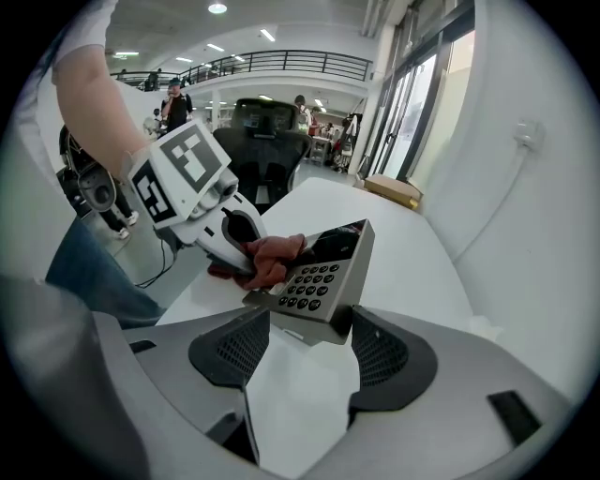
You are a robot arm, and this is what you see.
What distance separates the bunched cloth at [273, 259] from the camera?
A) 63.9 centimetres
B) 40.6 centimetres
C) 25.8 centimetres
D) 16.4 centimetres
D
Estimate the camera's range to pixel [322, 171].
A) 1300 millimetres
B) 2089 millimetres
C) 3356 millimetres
C
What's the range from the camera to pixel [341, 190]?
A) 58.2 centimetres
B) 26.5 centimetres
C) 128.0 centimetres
A
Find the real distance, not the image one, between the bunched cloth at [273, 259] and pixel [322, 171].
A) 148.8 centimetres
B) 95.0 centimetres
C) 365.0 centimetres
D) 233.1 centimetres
C
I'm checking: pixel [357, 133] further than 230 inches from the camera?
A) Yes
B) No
B
